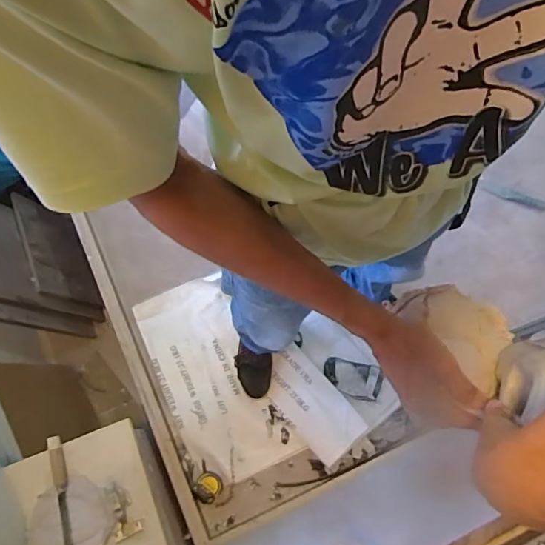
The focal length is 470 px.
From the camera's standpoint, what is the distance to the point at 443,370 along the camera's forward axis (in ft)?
1.37

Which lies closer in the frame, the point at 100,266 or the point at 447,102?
the point at 447,102

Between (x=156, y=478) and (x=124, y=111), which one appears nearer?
(x=124, y=111)

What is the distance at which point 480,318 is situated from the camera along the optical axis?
1.602 feet

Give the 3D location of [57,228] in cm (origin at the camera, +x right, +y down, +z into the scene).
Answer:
(-72.2, -14.6, 159.6)

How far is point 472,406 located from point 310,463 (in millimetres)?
880

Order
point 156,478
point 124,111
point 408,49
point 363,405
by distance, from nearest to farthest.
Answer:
point 408,49 < point 124,111 < point 156,478 < point 363,405

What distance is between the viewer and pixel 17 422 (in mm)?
1303

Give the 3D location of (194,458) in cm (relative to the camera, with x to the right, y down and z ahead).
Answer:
(-20.8, 49.6, 122.3)

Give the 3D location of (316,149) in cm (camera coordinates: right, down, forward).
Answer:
(2.8, -7.8, 29.8)

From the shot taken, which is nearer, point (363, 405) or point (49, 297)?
point (363, 405)

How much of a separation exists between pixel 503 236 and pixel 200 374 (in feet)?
3.31

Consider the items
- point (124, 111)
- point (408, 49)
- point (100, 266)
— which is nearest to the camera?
point (408, 49)

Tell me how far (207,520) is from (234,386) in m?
0.35

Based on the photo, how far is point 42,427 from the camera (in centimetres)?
137.8

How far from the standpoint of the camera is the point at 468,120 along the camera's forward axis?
303mm

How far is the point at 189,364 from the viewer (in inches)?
51.41

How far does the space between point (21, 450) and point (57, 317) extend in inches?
16.20

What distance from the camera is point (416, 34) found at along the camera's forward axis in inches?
9.40

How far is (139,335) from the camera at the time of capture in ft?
4.35

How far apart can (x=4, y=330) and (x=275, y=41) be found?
154.4 cm

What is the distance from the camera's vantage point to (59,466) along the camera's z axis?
104.1 cm

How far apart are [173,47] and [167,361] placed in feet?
3.81
